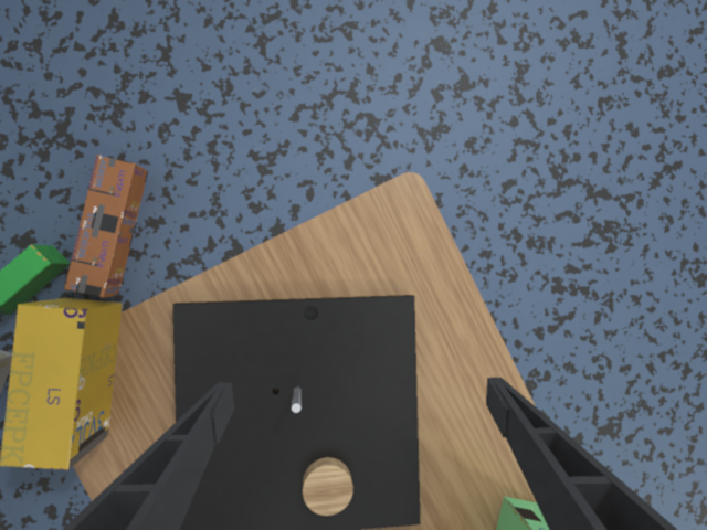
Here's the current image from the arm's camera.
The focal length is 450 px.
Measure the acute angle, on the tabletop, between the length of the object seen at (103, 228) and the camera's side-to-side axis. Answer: 77 degrees.
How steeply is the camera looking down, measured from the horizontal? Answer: 84 degrees.
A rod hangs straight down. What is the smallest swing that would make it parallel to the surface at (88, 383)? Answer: 0 degrees.
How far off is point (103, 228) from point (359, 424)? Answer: 26 centimeters.
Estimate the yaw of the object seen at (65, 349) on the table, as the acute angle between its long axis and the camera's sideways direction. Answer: 84 degrees.
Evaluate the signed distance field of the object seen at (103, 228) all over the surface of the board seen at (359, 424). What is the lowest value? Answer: 5 centimeters.
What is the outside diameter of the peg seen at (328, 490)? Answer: 4 centimeters.
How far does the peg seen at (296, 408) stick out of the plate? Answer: 5 centimeters.
